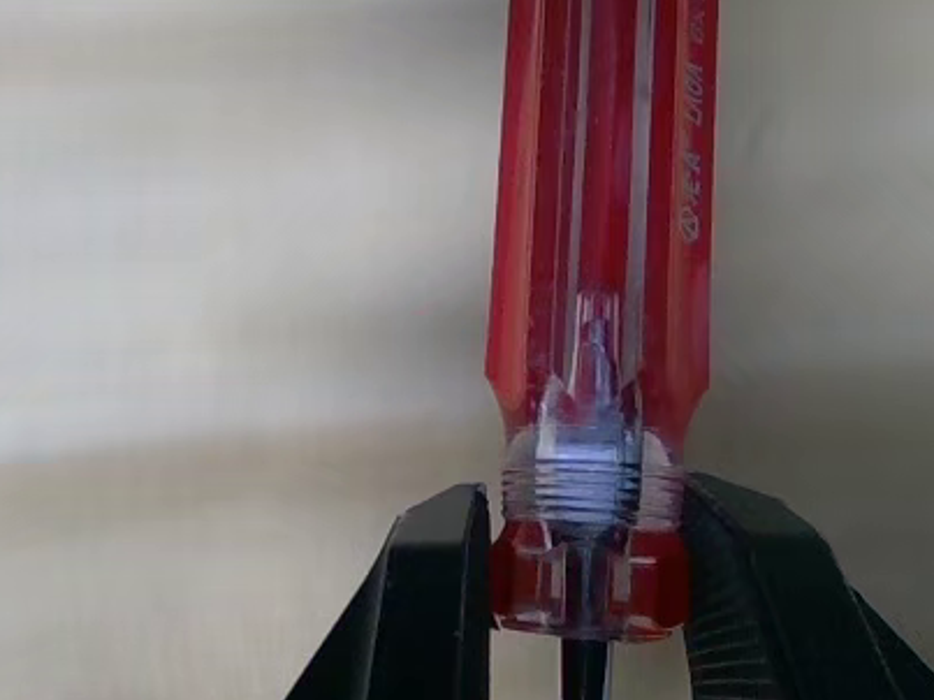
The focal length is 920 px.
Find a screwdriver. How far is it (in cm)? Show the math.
Pixel: (601, 216)
Opposite edges: (506, 422), (687, 428)
Apparent size = √((687 − 506)² + (428 − 422)²) = 181 px
Physical size ≈ 1.9 cm
Distance from the camera = focal length × physical size ÷ apparent size = 920 × 1.9 ÷ 181 = 9.7 cm
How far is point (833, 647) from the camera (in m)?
0.07
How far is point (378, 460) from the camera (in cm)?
14.8
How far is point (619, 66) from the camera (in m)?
0.10
